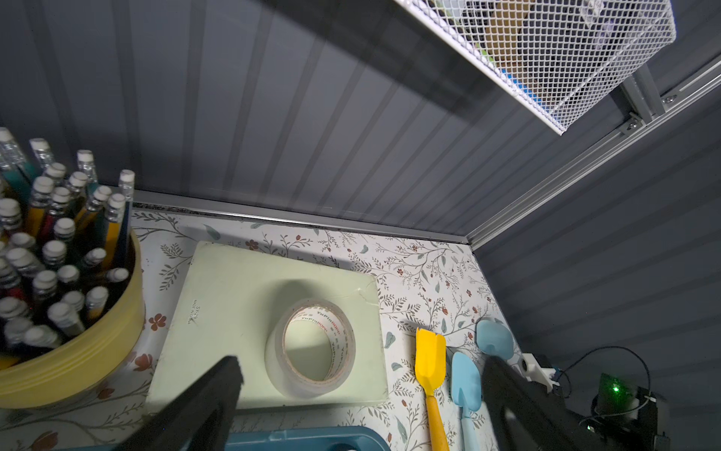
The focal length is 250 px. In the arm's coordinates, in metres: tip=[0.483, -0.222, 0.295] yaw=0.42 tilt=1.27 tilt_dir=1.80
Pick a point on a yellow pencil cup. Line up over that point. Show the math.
Yellow pencil cup: pixel (106, 337)
Spot straight below the gripper: (224, 436)
Offset right in the image ≈ -0.111 m
Offset up in the image ≈ 0.036 m
Image right, in the arm's axes = (cos(yaw), sin(yaw)) = (cos(0.42), sin(0.42)) = (0.913, 0.408)
Image up, in the arm's axes = (-sin(yaw), cos(yaw)) = (-0.408, 0.913)
Move = offset right × image right + offset up × image up = -0.111 × (0.913, 0.408) + 0.036 × (-0.408, 0.913) = (-0.116, -0.012) m
Goal = tip + move = (0.483, -0.222) + (-0.116, -0.012) = (0.367, -0.234) m
Length of the move = √((-0.116)² + (-0.012)²) = 0.117 m
Lined up before the move (within 0.02 m)? 0.117 ≥ 0.02, so no
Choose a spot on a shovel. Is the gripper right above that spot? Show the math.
Shovel: pixel (429, 342)
Spot straight below the gripper: (224, 436)
Offset right in the image ≈ 0.296 m
Offset up in the image ≈ 0.137 m
Image right, in the arm's axes = (cos(yaw), sin(yaw)) = (cos(0.42), sin(0.42)) = (0.913, 0.408)
Image up, in the arm's axes = (-sin(yaw), cos(yaw)) = (-0.408, 0.913)
Move = offset right × image right + offset up × image up = 0.296 × (0.913, 0.408) + 0.137 × (-0.408, 0.913) = (0.214, 0.246) m
Goal = tip + move = (0.483, -0.222) + (0.214, 0.246) = (0.697, 0.024) m
Length of the move = √(0.214² + 0.246²) = 0.326 m
Lined up (within 0.02 m)? 0.326 ≥ 0.02, so no
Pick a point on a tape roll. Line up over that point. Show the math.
Tape roll: pixel (321, 312)
Spot straight below the gripper: (224, 436)
Offset right in the image ≈ 0.064 m
Offset up in the image ≈ 0.115 m
Image right, in the arm's axes = (cos(yaw), sin(yaw)) = (cos(0.42), sin(0.42)) = (0.913, 0.408)
Image up, in the arm's axes = (-sin(yaw), cos(yaw)) = (-0.408, 0.913)
Move = offset right × image right + offset up × image up = 0.064 × (0.913, 0.408) + 0.115 × (-0.408, 0.913) = (0.012, 0.131) m
Goal = tip + move = (0.483, -0.222) + (0.012, 0.131) = (0.495, -0.091) m
Length of the move = √(0.012² + 0.131²) = 0.132 m
Lined up before the move (within 0.02 m)? 0.132 ≥ 0.02, so no
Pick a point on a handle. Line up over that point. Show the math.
Handle: pixel (436, 433)
Spot straight below the gripper: (224, 436)
Offset right in the image ≈ 0.286 m
Offset up in the image ≈ 0.015 m
Image right, in the arm's axes = (cos(yaw), sin(yaw)) = (cos(0.42), sin(0.42)) = (0.913, 0.408)
Image up, in the arm's axes = (-sin(yaw), cos(yaw)) = (-0.408, 0.913)
Move = offset right × image right + offset up × image up = 0.286 × (0.913, 0.408) + 0.015 × (-0.408, 0.913) = (0.255, 0.130) m
Goal = tip + move = (0.483, -0.222) + (0.255, 0.130) = (0.738, -0.092) m
Length of the move = √(0.255² + 0.130²) = 0.286 m
Lined up before the move (within 0.02 m)? 0.286 ≥ 0.02, so no
